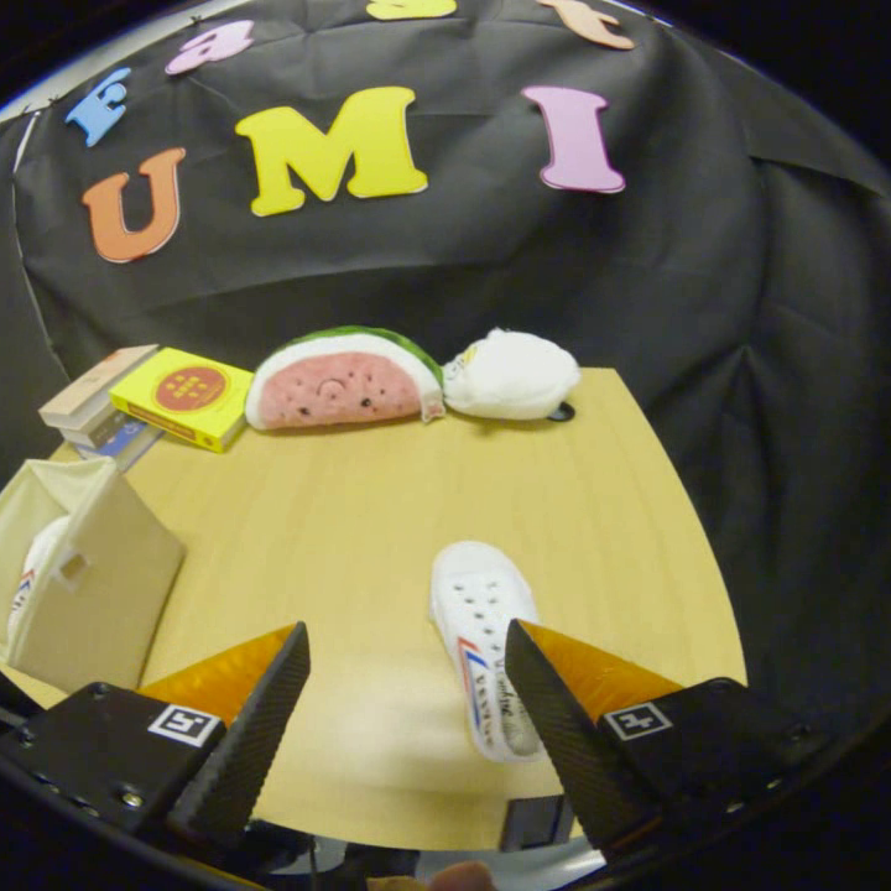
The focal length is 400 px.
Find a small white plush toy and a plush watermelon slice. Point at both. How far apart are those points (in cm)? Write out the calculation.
Small white plush toy: at (511, 379), depth: about 51.5 cm
Plush watermelon slice: at (347, 375), depth: about 54.9 cm
Gap in the image plane: about 22.5 cm
Depth gap = 54.9 - 51.5 = 3.4 cm
Straight-line distance = sqrt(gap in the image plane^2 + depth gap^2) = sqrt(22.5^2 + 3.4^2) = 22.8 cm
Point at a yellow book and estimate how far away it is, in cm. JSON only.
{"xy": [182, 391], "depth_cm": 59.7}
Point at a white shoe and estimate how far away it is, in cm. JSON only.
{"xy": [479, 583], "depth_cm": 30.5}
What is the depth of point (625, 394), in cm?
61.4
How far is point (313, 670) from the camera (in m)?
0.29
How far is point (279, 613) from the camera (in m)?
0.35
